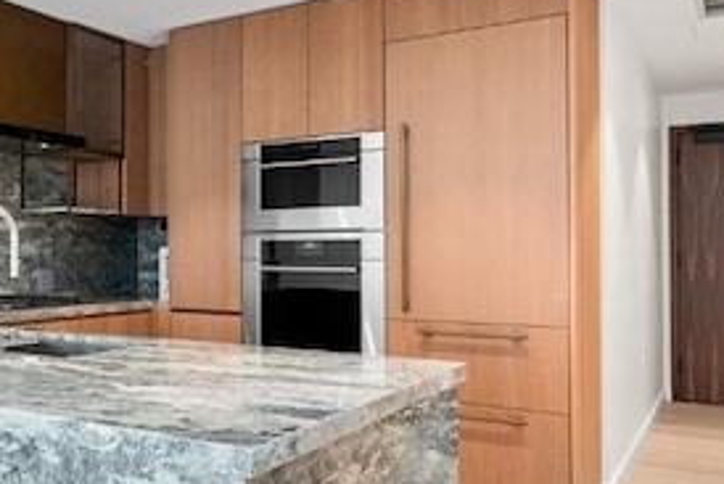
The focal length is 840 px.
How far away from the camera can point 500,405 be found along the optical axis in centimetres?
364

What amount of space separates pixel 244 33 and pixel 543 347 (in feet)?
6.63

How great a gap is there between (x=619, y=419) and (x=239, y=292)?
2.02m

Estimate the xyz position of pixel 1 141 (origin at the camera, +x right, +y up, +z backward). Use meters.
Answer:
(-1.80, 0.51, -3.91)

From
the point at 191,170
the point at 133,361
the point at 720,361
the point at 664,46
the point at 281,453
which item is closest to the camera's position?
the point at 281,453

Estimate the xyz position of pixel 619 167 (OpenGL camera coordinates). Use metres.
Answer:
(1.28, 0.39, -4.76)

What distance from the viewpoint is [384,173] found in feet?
12.5

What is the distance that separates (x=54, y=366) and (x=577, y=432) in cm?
235

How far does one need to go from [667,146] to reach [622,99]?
8.05ft

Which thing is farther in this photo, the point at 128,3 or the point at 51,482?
the point at 128,3

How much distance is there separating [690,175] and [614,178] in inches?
105

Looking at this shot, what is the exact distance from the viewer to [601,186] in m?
4.10

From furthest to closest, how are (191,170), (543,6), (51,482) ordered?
(191,170) → (543,6) → (51,482)

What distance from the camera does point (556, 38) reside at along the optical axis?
3532 mm

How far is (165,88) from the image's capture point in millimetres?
4455

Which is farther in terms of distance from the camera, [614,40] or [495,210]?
[614,40]

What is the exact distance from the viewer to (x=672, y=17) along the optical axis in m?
4.77

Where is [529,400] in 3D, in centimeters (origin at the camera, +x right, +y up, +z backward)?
(63, -63, -360)

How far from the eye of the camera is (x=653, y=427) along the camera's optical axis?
6.06 metres

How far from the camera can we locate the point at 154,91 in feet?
15.2

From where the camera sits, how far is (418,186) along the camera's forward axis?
12.4ft

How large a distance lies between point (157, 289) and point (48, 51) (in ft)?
5.45
